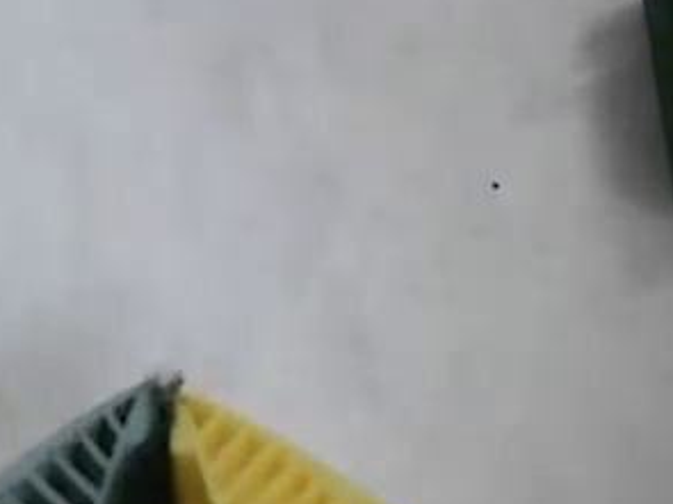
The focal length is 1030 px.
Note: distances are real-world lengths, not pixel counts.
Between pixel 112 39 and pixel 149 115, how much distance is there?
0.52 inches

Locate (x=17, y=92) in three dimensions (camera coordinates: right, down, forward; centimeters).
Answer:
(-4.8, -2.4, 15.0)

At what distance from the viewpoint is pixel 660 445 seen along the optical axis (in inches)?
5.60

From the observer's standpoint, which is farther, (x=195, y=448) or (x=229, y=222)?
(x=229, y=222)

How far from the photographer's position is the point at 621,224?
0.483ft

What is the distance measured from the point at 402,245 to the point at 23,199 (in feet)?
0.18

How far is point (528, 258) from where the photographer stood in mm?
146

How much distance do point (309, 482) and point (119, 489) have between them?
0.068ft

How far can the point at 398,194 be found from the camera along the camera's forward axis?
0.15 meters

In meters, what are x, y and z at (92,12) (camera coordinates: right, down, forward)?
(-0.037, -0.036, 0.152)

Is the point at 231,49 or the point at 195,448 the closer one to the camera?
the point at 195,448

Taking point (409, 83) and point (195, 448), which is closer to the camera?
point (195, 448)

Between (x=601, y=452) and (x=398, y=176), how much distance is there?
0.05m

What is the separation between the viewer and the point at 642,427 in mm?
143

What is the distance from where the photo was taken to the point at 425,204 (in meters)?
0.15

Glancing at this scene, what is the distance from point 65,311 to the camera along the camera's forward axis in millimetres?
144

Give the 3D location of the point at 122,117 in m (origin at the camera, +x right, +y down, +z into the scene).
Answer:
(-0.032, -0.020, 0.149)

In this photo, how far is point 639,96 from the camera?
150 millimetres

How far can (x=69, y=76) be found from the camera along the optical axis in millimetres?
150

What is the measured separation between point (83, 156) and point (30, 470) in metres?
0.05

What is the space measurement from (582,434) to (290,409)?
0.129ft
